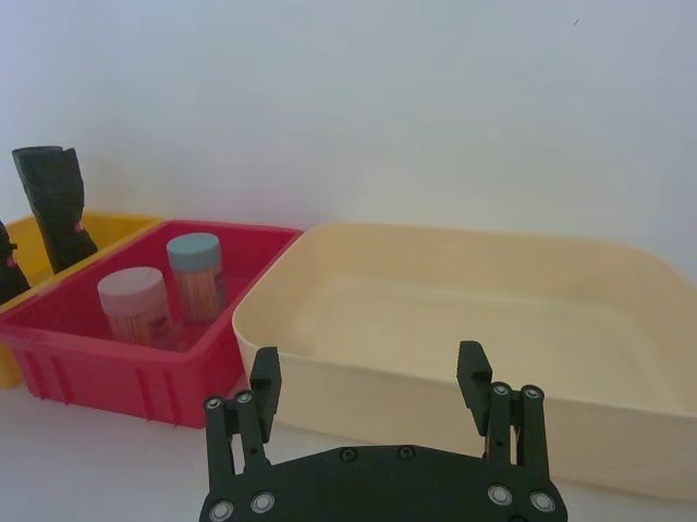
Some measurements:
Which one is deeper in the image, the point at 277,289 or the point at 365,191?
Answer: the point at 365,191
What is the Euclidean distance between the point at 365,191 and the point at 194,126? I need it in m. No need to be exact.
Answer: approx. 0.22 meters
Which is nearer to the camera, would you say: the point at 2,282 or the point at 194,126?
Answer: the point at 2,282
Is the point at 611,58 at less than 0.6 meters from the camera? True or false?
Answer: true
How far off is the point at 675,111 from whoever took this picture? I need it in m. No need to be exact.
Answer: approx. 0.36 meters
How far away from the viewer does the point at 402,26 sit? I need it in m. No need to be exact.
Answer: approx. 0.40 meters
